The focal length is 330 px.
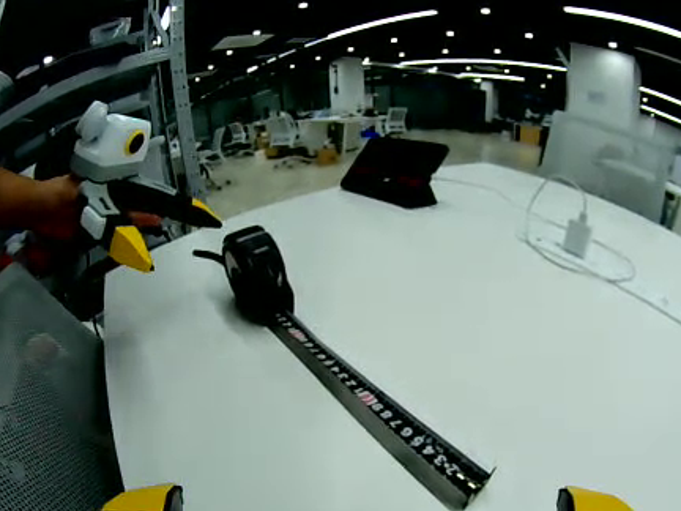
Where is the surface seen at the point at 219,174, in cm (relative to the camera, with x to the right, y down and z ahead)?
(-166.0, -117.7, 434.9)

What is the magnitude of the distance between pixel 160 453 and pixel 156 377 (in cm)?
8.5

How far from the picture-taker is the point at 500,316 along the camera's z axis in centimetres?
30.3

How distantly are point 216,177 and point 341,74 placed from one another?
2698 millimetres

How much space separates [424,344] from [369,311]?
0.225 ft

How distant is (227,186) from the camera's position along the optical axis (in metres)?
3.72

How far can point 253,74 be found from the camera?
17.055 ft

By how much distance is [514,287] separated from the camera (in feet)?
1.14

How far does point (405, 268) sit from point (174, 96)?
874 millimetres

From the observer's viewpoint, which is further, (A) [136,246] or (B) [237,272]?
(B) [237,272]

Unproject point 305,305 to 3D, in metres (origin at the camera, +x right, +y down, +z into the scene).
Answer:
(-0.037, 0.051, 0.341)

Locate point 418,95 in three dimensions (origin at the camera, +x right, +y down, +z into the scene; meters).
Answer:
(1.321, -2.996, 5.518)

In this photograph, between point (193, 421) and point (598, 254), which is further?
point (598, 254)

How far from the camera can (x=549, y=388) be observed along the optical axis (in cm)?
21.5

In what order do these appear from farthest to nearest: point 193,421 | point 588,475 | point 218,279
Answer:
point 218,279, point 193,421, point 588,475

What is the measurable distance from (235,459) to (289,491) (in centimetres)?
4.5

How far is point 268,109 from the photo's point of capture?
5.54 metres

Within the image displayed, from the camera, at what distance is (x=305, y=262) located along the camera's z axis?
1.396 ft

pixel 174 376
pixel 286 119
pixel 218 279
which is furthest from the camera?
pixel 286 119

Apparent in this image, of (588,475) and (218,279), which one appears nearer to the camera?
(588,475)

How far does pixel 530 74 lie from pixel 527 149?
1.51 metres

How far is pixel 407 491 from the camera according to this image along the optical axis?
6.23 inches

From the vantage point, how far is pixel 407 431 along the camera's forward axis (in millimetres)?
185
